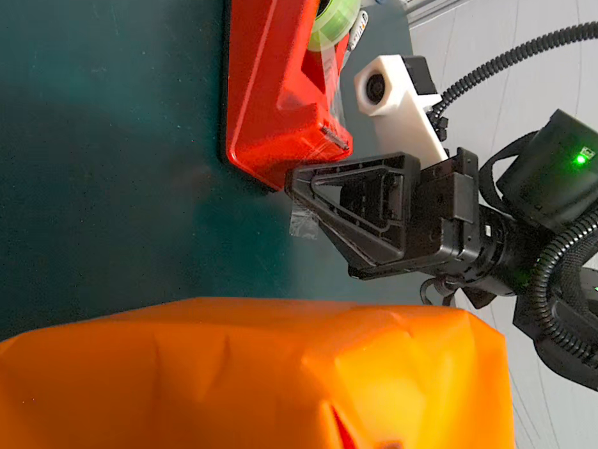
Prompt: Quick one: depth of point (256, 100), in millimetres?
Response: Around 266 mm

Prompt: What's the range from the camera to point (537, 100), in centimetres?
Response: Around 70.9 cm

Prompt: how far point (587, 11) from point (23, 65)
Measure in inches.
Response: Around 30.5 in

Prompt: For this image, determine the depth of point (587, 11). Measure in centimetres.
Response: Around 69.2 cm

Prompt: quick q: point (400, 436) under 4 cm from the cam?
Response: No

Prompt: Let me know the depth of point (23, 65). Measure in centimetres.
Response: Around 16.9 cm

